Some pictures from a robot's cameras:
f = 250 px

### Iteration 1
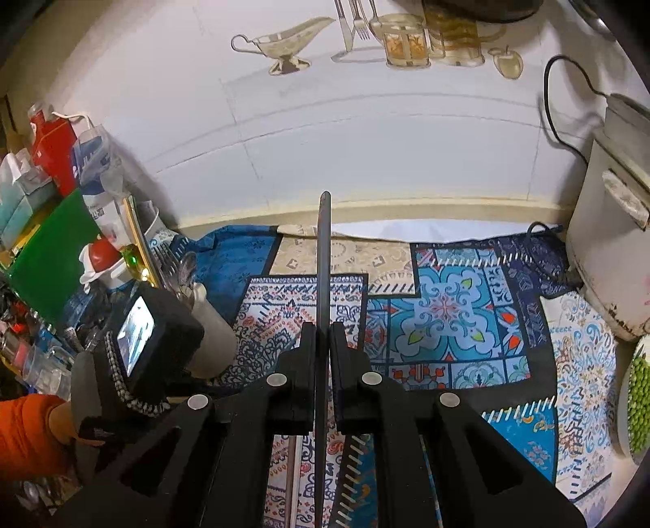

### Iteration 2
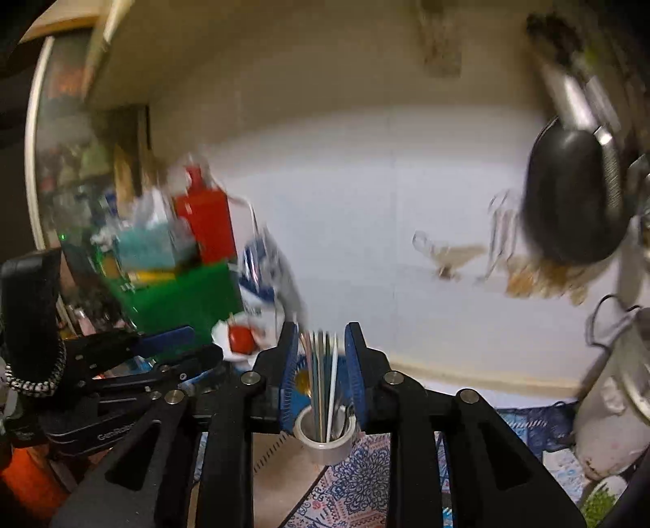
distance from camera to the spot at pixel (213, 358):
17.0 centimetres
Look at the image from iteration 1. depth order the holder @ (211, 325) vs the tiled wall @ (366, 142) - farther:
the tiled wall
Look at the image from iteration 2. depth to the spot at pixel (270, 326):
51.5 centimetres
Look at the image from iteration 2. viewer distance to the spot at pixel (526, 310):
34.2 centimetres
